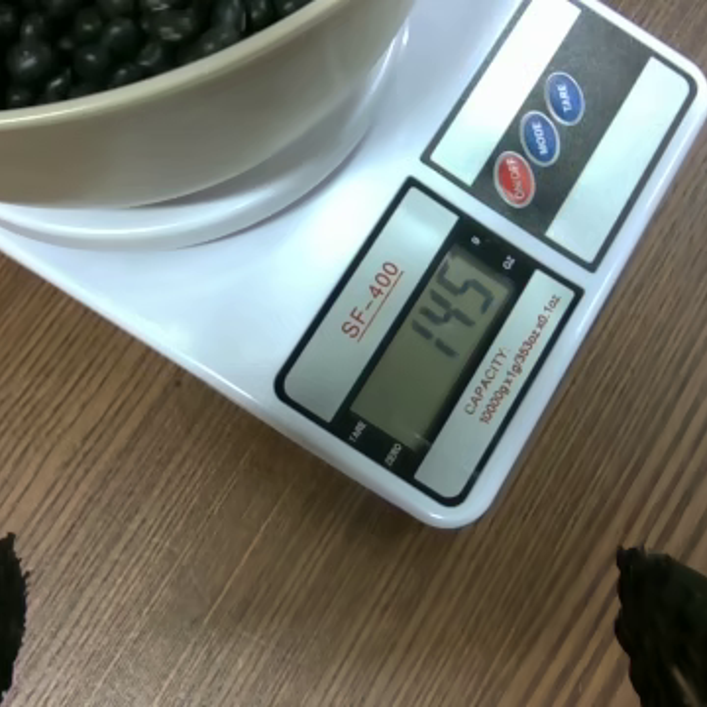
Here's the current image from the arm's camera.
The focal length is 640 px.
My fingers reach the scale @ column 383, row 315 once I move 1.3 cm to the right, 1.0 cm up and 8.0 cm forward.
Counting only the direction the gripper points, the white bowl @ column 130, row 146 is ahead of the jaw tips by 2.9 cm.
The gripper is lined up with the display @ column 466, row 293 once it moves 3.4 cm to the right and 1.4 cm up.
